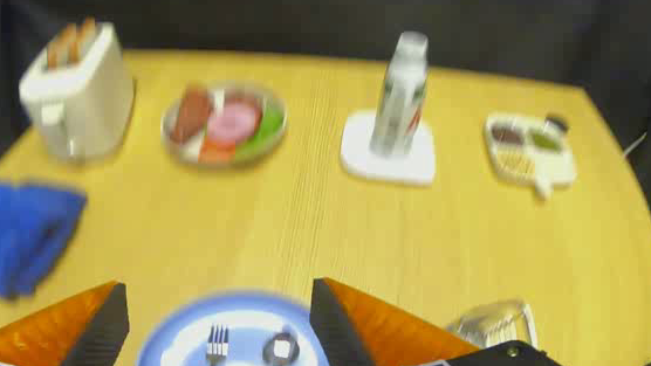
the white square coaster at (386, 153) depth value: 61 cm.
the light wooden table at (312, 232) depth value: 53 cm.
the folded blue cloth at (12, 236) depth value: 37 cm.
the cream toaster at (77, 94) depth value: 46 cm.
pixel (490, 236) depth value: 52 cm.
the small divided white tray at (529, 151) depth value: 65 cm.
